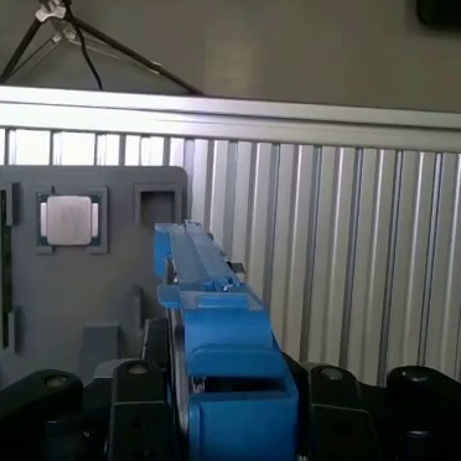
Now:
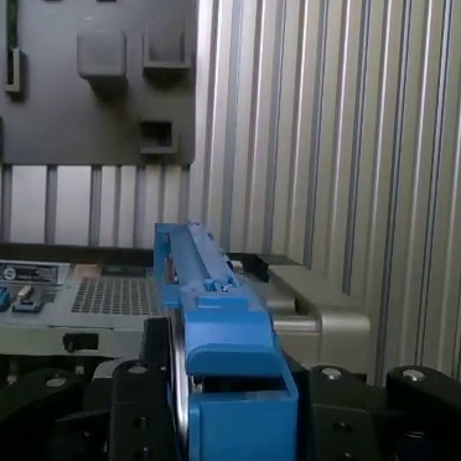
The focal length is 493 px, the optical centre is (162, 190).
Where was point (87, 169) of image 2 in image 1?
hidden
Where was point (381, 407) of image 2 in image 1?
on the gripper
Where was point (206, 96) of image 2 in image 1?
hidden
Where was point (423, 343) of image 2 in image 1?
out of view
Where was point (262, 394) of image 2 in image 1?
on the gripper
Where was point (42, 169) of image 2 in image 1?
hidden
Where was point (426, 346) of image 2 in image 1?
out of view
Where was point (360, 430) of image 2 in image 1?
on the gripper
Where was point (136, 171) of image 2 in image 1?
hidden
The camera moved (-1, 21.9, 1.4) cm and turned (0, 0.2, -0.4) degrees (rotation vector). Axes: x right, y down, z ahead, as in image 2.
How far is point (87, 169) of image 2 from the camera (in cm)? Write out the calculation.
Match in image 1: hidden, so can't triangulate
Estimated depth ~ 43.2 cm
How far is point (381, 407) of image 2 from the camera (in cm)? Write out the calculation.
Match in image 1: it moves with the camera, so can't triangulate
Estimated depth ~ 10.9 cm
